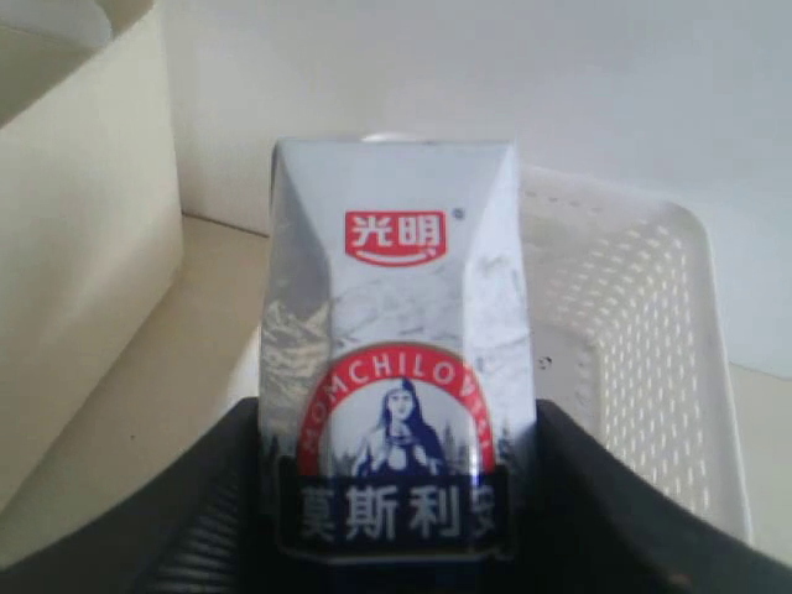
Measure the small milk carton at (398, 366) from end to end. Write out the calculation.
Actual size ≈ 6.6 cm
Edge pixels: (396, 559), (401, 142)
Size in pixels = sqrt((401 - 396)^2 + (559 - 142)^2) = 417 px
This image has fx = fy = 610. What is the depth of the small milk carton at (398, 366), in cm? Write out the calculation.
Distance from the camera = focal length * actual size / size in pixels = 610 * 6.6 / 417 = 9.7 cm
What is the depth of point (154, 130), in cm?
23.3
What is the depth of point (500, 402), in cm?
9.6
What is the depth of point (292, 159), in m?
0.10
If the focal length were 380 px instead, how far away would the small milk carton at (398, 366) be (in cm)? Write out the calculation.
Distance from the camera = focal length * actual size / size in pixels = 380 * 6.6 / 417 = 6.0 cm
